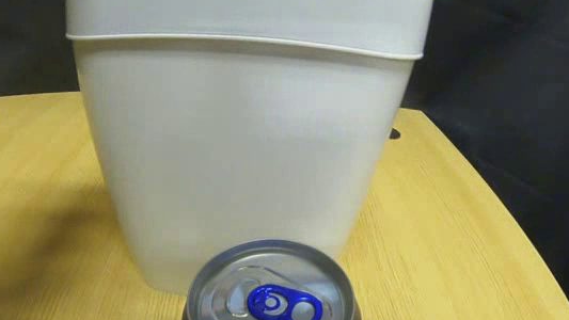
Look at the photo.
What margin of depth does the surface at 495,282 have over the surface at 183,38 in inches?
by 6.0 inches

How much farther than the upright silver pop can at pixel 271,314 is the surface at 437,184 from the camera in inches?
It's 14.3 inches farther away.

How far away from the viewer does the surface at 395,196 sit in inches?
Somewhere near 16.7 inches.

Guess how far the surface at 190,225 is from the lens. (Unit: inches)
Depth: 8.5 inches.

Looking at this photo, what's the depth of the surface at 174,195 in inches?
8.0 inches from the camera.

